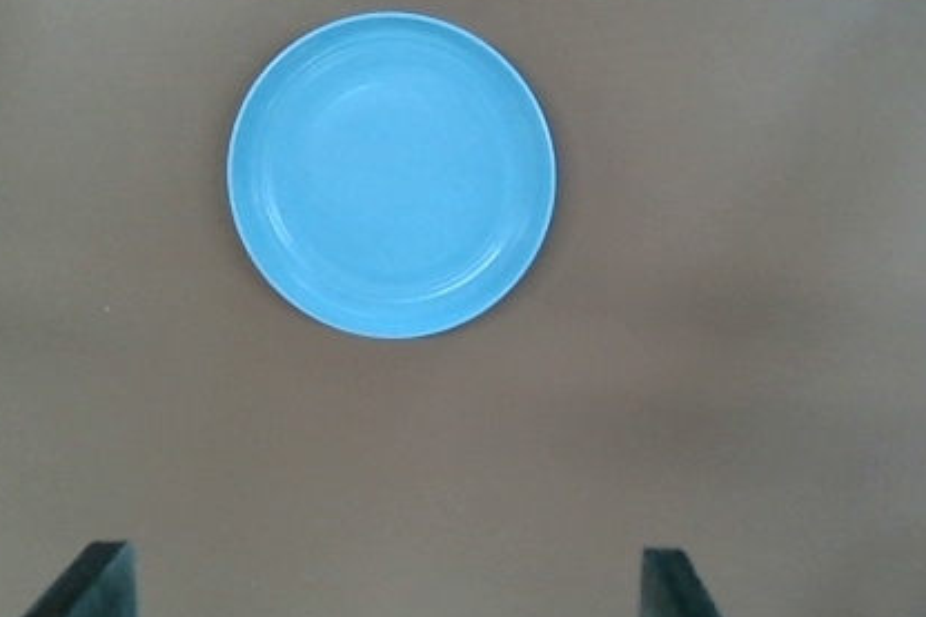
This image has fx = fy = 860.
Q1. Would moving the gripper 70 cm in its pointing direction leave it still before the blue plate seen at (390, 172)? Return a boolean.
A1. False

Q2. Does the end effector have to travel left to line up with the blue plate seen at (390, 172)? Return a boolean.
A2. True

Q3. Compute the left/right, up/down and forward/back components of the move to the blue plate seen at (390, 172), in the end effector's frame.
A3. 2.5 cm left / 6.7 cm up / 38.8 cm forward

